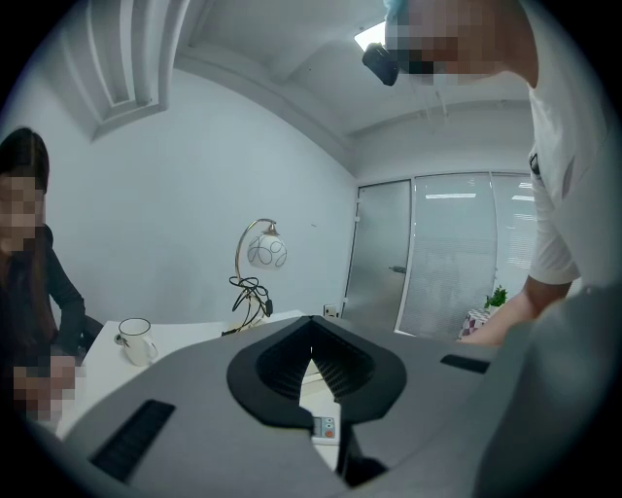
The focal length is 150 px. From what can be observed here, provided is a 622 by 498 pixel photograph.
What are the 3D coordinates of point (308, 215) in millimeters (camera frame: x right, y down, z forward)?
(-21, -371, 1730)

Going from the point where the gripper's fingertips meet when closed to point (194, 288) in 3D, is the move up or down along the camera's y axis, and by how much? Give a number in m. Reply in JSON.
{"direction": "down", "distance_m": 0.276}

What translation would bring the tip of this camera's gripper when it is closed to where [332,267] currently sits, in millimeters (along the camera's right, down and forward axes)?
(322, 263, 2010)

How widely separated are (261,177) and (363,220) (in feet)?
5.569

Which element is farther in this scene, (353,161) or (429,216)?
(353,161)

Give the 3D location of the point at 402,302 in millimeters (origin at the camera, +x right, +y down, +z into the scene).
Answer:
(1234, 756, 1702)

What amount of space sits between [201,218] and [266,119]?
3.987ft

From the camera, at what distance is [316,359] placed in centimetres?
9.3

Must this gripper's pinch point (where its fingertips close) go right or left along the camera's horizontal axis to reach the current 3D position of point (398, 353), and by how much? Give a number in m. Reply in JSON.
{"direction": "right", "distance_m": 0.034}

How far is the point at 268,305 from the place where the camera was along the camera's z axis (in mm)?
495

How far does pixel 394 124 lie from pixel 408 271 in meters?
2.519

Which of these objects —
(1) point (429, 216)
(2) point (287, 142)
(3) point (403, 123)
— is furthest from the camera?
(3) point (403, 123)

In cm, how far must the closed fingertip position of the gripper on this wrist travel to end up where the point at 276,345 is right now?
4.8

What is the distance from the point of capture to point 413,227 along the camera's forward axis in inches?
68.19

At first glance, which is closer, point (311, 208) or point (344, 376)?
point (344, 376)

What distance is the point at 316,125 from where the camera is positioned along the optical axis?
75.83 inches

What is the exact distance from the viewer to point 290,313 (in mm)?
681

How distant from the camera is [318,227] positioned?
185.2cm

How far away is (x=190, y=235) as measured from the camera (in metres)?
0.925

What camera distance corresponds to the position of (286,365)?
74 mm

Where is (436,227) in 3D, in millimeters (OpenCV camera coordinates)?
(1607, -246, 1521)

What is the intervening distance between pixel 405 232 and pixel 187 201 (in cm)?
242.3

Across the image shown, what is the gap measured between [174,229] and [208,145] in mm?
723

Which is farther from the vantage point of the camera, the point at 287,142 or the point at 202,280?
the point at 287,142

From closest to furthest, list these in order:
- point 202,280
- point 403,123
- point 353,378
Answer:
point 353,378 < point 202,280 < point 403,123

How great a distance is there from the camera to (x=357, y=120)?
2047 mm

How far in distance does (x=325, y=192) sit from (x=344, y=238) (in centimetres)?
79.1
